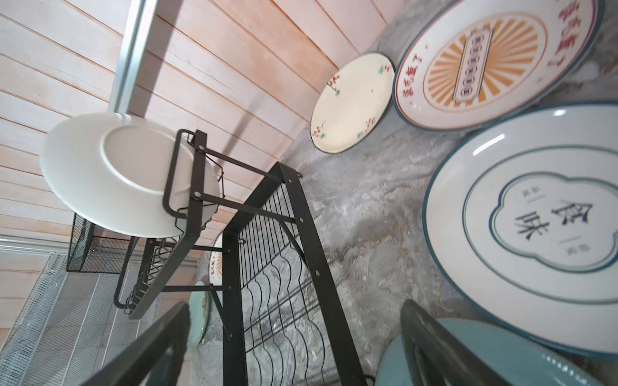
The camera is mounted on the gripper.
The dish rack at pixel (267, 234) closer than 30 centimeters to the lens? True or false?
false
